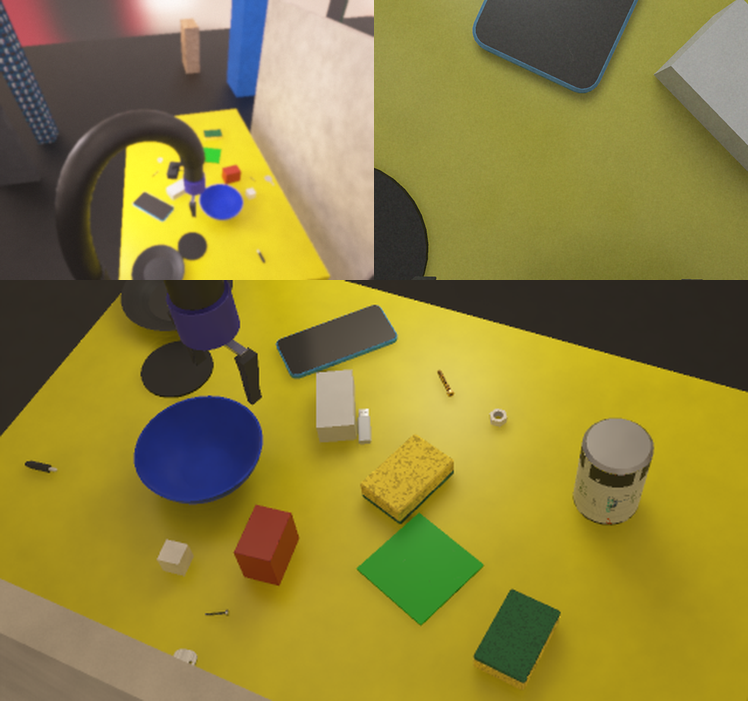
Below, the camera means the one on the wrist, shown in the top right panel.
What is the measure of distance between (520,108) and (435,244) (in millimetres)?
90

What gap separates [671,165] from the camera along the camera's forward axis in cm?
21.2

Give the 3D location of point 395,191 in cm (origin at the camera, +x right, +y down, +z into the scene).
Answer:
(-9.0, 2.9, 20.5)

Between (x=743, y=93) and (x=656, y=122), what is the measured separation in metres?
0.05

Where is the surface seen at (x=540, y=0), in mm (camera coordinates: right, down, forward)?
(-11, -74, 199)

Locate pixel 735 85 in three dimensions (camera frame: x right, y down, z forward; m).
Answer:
(0.083, -0.026, 0.181)

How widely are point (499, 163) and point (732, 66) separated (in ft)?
0.42

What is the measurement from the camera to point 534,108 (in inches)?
8.23

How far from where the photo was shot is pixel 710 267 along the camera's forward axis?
0.21 meters

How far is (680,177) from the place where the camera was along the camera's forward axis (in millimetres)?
213

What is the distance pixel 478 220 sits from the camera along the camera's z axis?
21.0cm

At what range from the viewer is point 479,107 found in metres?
0.21

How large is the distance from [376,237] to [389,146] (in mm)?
50

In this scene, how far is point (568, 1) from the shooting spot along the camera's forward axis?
199 millimetres

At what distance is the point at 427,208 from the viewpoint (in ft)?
0.69

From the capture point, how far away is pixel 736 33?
180 mm
